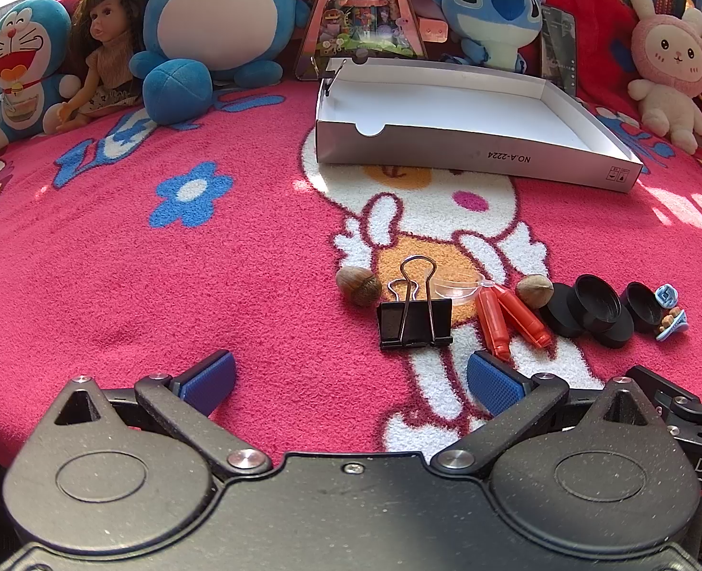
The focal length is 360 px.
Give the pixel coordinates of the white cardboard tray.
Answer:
(470, 152)

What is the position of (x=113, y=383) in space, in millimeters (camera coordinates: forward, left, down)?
(138, 113, 48)

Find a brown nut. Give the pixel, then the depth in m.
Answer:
[358, 286], 0.164 m

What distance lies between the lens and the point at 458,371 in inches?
5.89

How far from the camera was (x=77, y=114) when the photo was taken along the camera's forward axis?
1.187 ft

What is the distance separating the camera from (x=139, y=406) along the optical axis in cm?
8.4

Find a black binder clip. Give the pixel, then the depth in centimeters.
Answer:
[414, 319], 15.6 centimeters

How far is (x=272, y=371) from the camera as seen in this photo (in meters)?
0.15

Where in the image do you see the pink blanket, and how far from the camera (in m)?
(165, 279), 0.181 m

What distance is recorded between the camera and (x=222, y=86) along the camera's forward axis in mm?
396

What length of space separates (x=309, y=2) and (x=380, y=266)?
0.40 m

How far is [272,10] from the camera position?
0.33 metres

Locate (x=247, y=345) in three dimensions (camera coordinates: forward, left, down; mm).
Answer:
(157, 47, 28)

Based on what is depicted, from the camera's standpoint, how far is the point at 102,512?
3.8cm

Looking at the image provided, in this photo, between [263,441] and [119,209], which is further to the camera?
[119,209]

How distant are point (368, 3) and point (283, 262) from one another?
38.4cm

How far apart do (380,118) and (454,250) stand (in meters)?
0.18

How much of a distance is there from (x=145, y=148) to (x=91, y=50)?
273 millimetres

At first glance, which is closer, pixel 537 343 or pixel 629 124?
pixel 537 343

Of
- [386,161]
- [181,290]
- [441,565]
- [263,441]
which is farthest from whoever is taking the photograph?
[386,161]

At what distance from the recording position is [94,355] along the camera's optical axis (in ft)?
0.48
